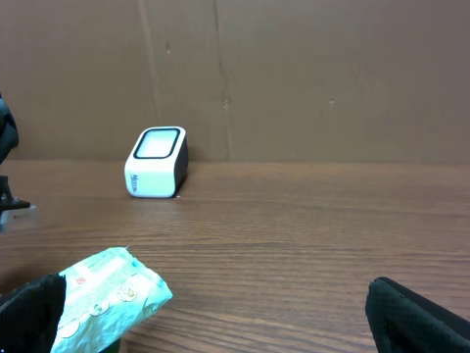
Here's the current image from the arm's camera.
Decreasing the gripper's distance from the pale green packet requires a lateral move to the left.
To align with the gripper, the small white barcode scanner must be shifted in the image frame to the right.
toward the pale green packet, the camera-relative depth direction for the small white barcode scanner: closer
